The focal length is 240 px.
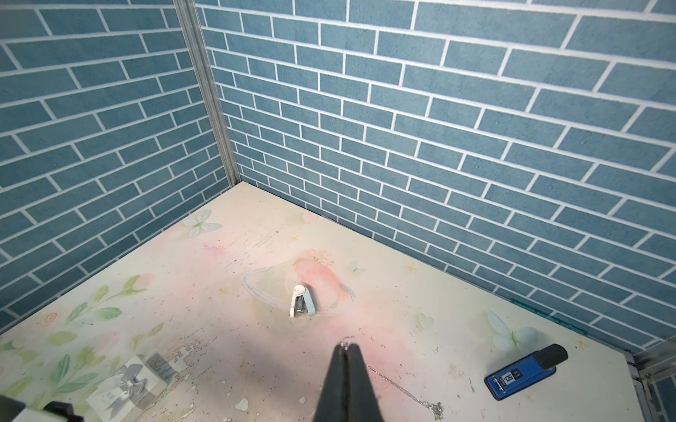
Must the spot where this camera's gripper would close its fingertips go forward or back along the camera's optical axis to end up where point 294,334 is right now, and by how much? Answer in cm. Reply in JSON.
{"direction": "forward", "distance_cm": 40.5}

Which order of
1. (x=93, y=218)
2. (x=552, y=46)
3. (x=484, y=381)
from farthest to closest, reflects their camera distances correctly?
(x=93, y=218) → (x=484, y=381) → (x=552, y=46)

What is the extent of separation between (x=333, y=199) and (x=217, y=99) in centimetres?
46.8

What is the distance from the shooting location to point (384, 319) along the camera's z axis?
539mm

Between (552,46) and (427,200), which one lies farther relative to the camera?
(427,200)

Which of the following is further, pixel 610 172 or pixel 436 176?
pixel 436 176

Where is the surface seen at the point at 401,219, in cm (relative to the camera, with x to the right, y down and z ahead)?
(16.1, 0.3, 63.9)

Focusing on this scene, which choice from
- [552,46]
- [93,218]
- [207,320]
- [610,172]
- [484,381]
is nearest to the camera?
[552,46]

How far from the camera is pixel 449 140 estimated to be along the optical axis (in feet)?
1.564

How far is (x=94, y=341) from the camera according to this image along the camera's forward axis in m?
0.463

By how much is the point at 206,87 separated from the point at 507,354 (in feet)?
3.299

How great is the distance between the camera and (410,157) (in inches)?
21.09

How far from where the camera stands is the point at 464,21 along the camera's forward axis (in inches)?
14.63

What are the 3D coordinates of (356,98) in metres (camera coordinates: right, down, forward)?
(0.033, -0.247, 0.525)

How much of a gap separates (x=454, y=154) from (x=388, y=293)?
0.332 m

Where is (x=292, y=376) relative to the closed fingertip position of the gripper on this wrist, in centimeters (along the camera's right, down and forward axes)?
(-9.2, 22.6, 35.0)

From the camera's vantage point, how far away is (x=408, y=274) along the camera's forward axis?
63.5cm

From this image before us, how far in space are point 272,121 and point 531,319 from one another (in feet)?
2.676

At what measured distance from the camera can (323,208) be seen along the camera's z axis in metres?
0.771

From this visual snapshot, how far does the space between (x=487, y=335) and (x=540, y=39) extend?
52.3 cm

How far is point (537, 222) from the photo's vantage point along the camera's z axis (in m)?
0.464

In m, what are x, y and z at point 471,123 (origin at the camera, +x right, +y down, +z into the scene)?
(0.242, -0.164, 0.442)

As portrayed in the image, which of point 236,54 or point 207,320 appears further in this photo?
point 236,54

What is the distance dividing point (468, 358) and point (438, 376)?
79 millimetres

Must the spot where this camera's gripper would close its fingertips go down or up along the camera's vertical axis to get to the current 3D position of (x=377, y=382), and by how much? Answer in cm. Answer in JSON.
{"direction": "down", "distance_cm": 23.9}

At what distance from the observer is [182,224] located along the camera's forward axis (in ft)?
2.303

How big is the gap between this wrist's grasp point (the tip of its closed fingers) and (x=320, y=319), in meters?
0.464
